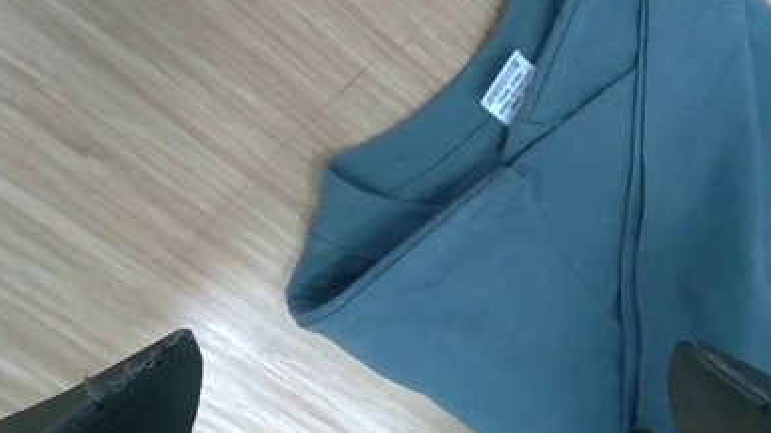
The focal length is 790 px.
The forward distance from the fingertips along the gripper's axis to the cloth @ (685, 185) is 6.6 inches.
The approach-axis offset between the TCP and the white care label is 6.8 inches.
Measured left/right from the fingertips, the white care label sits 0.9 inches to the right.
